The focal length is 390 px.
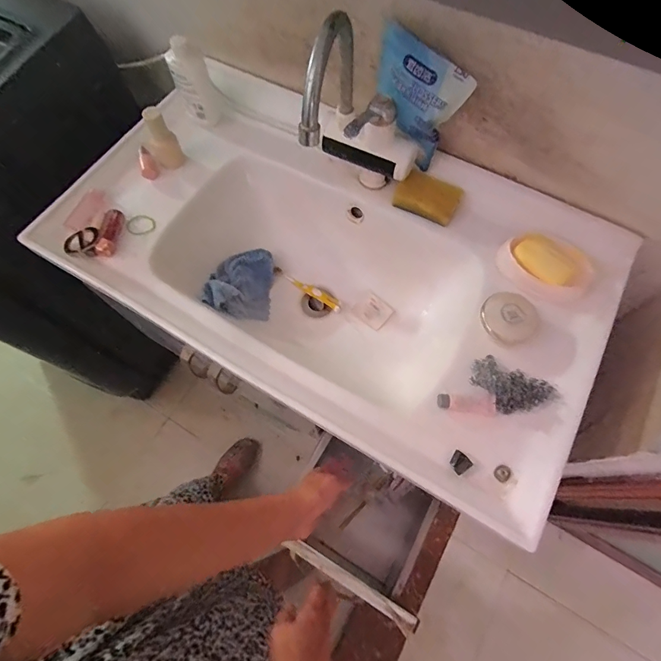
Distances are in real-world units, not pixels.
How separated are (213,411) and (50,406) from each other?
0.58 m

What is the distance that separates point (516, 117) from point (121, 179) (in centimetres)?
60.6

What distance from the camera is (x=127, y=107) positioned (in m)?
0.99

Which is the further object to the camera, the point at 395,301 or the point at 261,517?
the point at 395,301

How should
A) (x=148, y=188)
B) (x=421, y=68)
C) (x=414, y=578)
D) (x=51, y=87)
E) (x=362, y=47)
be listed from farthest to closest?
(x=414, y=578)
(x=51, y=87)
(x=148, y=188)
(x=362, y=47)
(x=421, y=68)

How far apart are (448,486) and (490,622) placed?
2.973 feet

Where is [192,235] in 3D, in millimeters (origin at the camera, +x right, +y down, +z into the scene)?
(-229, -159, 651)

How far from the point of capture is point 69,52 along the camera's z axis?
2.462 ft

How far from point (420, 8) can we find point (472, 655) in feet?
4.63

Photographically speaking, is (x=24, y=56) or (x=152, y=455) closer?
(x=24, y=56)

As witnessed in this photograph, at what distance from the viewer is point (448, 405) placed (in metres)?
0.49

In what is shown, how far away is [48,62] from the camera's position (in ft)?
2.36

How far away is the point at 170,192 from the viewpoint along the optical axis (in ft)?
2.12

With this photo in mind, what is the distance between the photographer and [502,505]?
457 mm

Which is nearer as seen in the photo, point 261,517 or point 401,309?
point 261,517

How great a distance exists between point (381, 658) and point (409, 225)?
1.08 meters

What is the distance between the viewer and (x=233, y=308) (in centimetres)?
62.5

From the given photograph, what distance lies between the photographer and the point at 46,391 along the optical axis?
1341 millimetres

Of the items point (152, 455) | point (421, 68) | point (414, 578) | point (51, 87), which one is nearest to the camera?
point (421, 68)

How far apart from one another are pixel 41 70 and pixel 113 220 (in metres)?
0.40

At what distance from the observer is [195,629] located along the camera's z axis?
0.51 metres

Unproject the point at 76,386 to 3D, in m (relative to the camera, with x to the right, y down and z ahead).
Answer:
(-0.860, 0.188, 1.327)

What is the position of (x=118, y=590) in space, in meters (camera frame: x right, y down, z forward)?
(-0.164, 0.200, 0.305)
